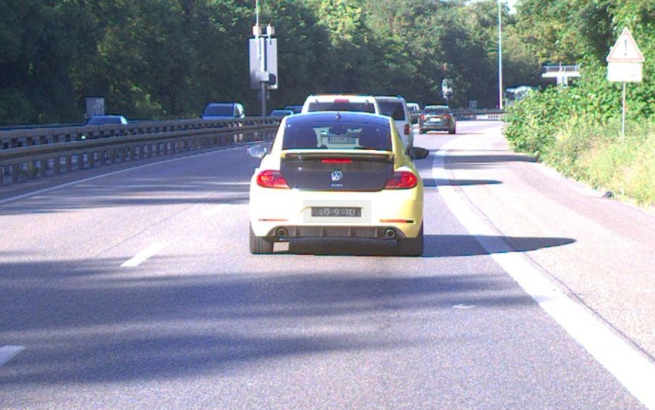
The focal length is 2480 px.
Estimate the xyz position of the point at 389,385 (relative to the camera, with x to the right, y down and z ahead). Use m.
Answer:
(0.34, 0.97, 13.51)

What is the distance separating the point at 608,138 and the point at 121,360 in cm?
4072

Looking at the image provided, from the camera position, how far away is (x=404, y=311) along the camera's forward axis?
18.6 m

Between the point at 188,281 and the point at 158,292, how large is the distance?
1.21 m

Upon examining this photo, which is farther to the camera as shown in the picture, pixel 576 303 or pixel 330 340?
pixel 576 303

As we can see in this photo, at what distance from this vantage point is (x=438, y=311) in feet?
60.8

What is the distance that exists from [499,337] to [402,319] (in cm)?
139

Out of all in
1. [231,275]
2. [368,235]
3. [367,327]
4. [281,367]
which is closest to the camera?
[281,367]

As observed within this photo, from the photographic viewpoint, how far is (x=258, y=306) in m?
18.7

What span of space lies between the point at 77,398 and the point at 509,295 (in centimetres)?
754

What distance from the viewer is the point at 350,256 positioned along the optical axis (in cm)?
2496

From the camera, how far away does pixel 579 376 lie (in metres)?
14.1

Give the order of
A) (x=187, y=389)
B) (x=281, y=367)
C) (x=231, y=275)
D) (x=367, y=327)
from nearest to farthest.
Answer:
(x=187, y=389), (x=281, y=367), (x=367, y=327), (x=231, y=275)

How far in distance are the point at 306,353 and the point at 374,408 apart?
2.63 metres

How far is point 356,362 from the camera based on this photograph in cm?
1471

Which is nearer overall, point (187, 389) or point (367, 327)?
point (187, 389)

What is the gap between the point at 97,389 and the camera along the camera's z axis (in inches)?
520

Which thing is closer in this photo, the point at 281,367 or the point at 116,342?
the point at 281,367

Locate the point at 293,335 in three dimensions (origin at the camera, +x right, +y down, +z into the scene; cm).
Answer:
(-23, 86, 1646)

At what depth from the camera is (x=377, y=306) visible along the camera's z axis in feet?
61.8

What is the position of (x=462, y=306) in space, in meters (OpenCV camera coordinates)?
(1.03, 0.77, 18.92)

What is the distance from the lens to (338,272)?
73.7 ft

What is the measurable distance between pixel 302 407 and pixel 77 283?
8561 millimetres
